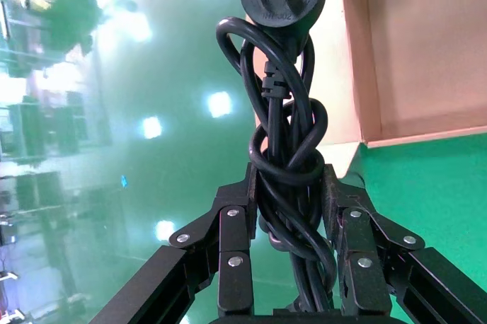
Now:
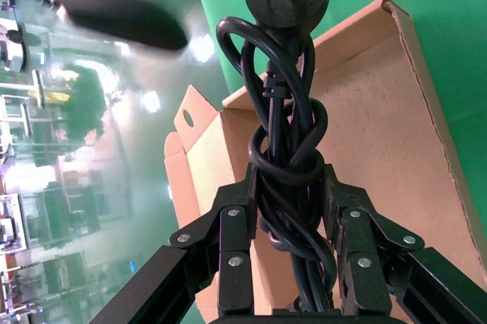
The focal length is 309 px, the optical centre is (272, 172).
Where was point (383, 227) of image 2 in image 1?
on the gripper
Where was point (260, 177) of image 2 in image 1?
on the gripper
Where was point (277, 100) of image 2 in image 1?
moved
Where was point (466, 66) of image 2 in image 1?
out of view
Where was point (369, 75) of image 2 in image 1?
out of view
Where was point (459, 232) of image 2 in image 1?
out of view
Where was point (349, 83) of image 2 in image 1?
out of view
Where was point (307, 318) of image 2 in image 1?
on the gripper
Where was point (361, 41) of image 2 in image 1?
out of view
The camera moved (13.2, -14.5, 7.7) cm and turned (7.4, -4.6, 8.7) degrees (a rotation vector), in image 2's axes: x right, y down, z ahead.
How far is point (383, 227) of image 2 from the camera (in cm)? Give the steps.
Match in image 1: it moves with the camera, so can't triangulate
Depth ≈ 11.7 cm
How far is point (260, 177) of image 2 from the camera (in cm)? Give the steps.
Match in image 1: it moves with the camera, so can't triangulate
Depth ≈ 15.4 cm
